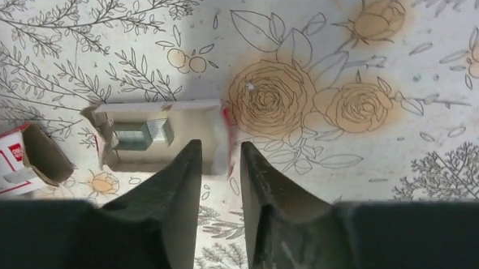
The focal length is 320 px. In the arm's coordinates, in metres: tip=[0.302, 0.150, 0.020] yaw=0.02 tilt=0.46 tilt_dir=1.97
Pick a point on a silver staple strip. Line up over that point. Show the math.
Silver staple strip: pixel (140, 134)
Going straight down, the gripper lands at: (224, 138)
Gap right in the image ≈ -0.044 m
Gap up in the image ≈ -0.002 m
Image right, in the arm's axes = (cos(yaw), sin(yaw)) = (cos(0.02), sin(0.02)) = (1.000, 0.020)
Image up, in the arm's axes = (-sin(yaw), cos(yaw)) = (-0.020, 1.000)
Move = gap right × image right + gap up × image up = -0.044 × (1.000, 0.020) + (-0.002) × (-0.020, 1.000) = (-0.044, -0.003) m
New position = tip + move = (0.302, 0.150) + (-0.044, -0.003) = (0.258, 0.147) m
Distance to move = √((-0.044)² + (-0.003)²) = 0.044 m
Already lined up (within 0.02 m)? 0.044 ≥ 0.02, so no
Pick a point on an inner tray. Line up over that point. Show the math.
Inner tray: pixel (172, 139)
Going straight down, the gripper lands at: (224, 138)
Gap right in the image ≈ -0.029 m
Gap up in the image ≈ -0.005 m
Image right, in the arm's axes = (cos(yaw), sin(yaw)) = (cos(0.02), sin(0.02)) = (1.000, 0.020)
Image up, in the arm's axes = (-sin(yaw), cos(yaw)) = (-0.020, 1.000)
Move = gap right × image right + gap up × image up = -0.029 × (1.000, 0.020) + (-0.005) × (-0.020, 1.000) = (-0.029, -0.006) m
New position = tip + move = (0.302, 0.150) + (-0.029, -0.006) = (0.273, 0.144) m
Distance to move = √((-0.029)² + (-0.006)²) = 0.030 m
Already lined up (within 0.02 m)? 0.030 ≥ 0.02, so no
